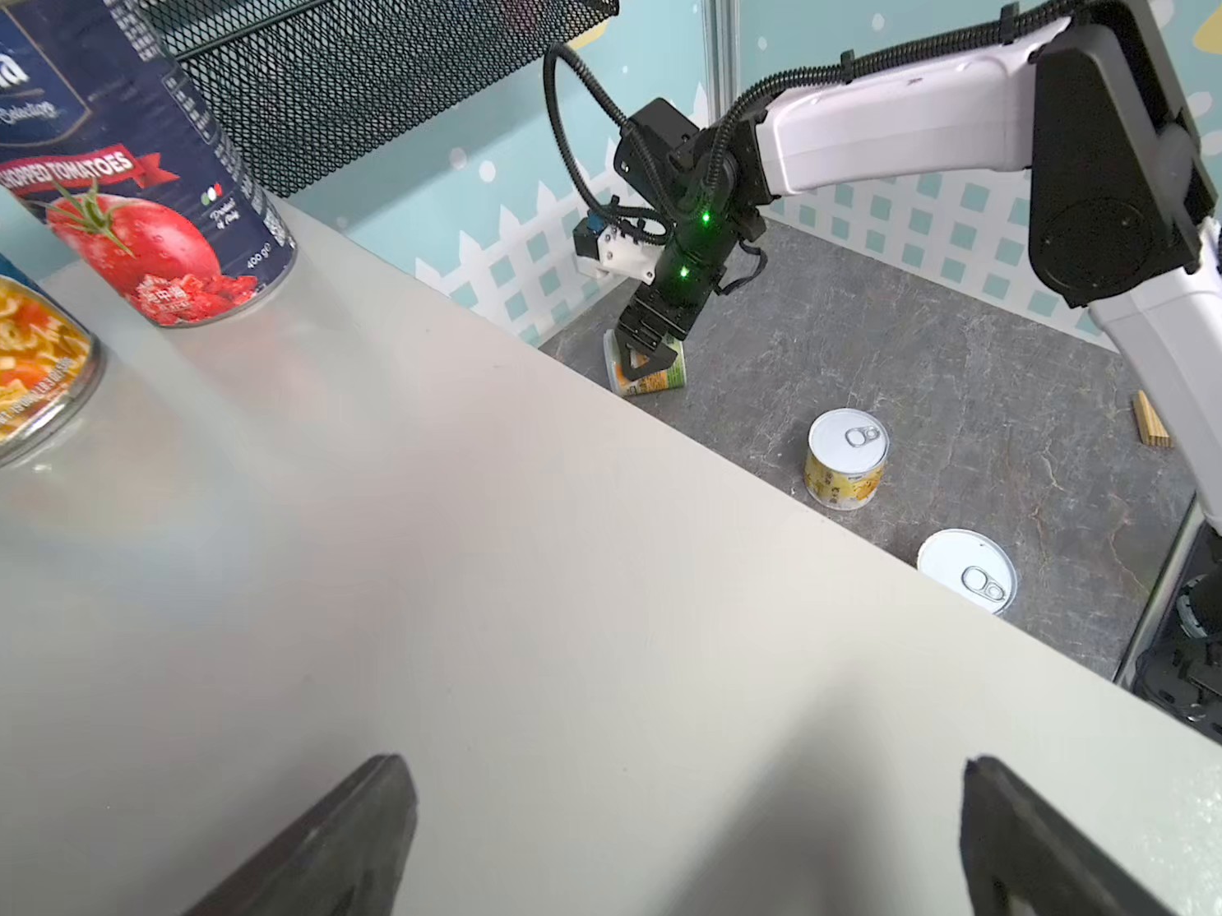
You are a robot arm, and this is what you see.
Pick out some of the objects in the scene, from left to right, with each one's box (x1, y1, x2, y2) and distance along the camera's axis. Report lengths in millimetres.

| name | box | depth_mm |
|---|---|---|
| black mesh basket | [143, 0, 618, 195] | 339 |
| white lidded can | [805, 409, 890, 511] | 525 |
| white lidded can | [917, 529, 1018, 613] | 453 |

